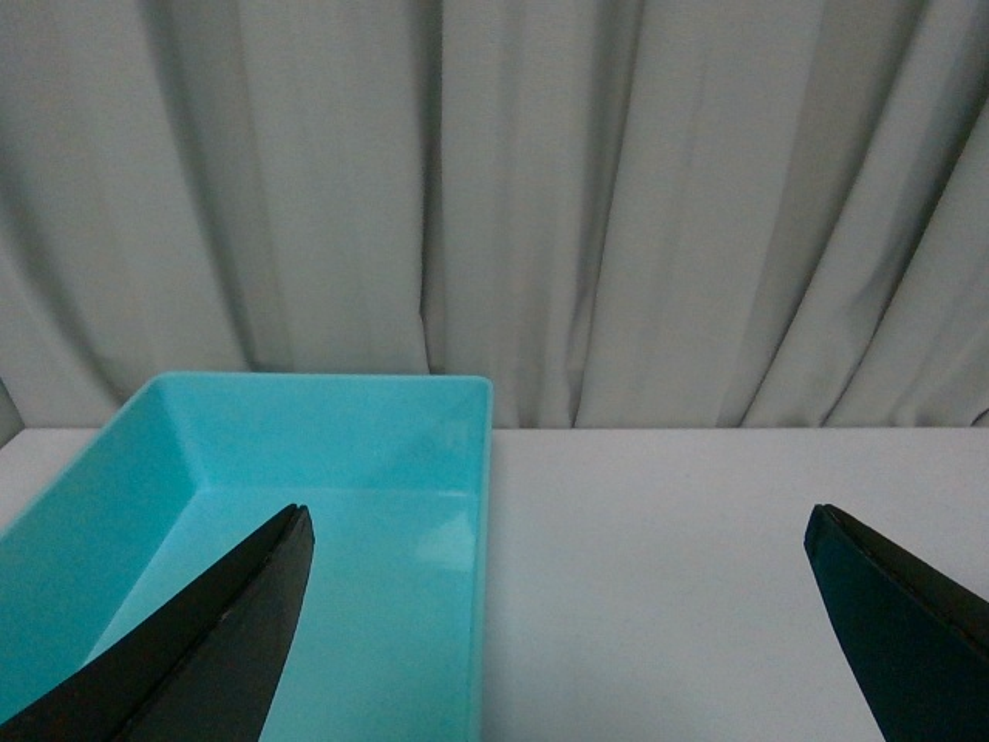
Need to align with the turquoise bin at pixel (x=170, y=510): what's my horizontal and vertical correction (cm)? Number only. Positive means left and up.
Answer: 24.3, -23.5
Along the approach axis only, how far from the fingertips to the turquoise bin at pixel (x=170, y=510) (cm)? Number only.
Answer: 26.1
